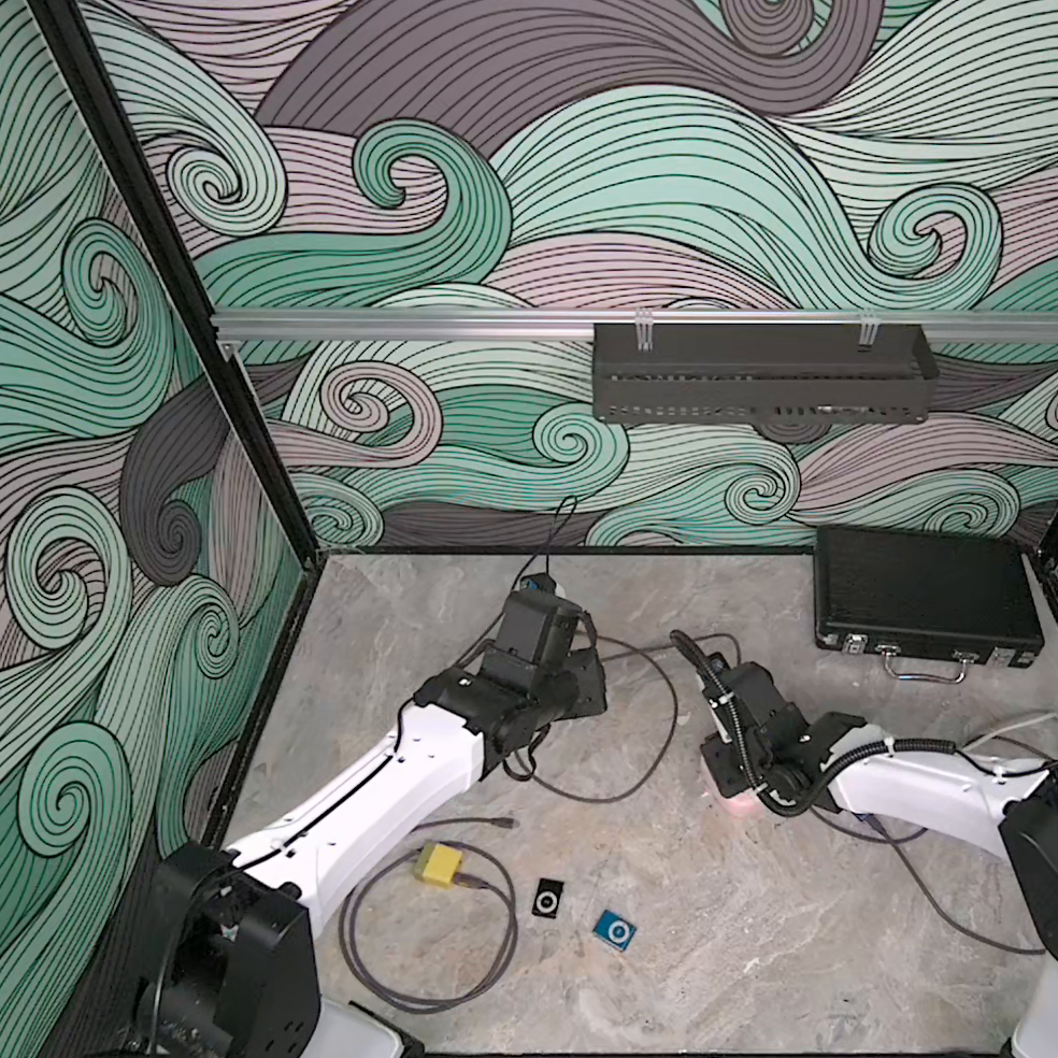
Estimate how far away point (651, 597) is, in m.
1.18
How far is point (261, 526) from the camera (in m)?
1.15
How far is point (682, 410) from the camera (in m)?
1.05
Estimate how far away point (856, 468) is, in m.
1.18
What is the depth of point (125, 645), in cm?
84.9
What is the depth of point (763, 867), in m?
0.91
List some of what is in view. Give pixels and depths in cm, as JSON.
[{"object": "black mp3 player", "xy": [548, 894], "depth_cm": 87.5}, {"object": "yellow charger adapter", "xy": [442, 861], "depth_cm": 89.1}, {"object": "blue mp3 player", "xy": [616, 929], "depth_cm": 85.2}]
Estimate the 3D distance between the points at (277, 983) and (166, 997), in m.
0.08
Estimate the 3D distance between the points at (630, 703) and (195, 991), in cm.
66.8
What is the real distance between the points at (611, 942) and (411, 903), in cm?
23.2
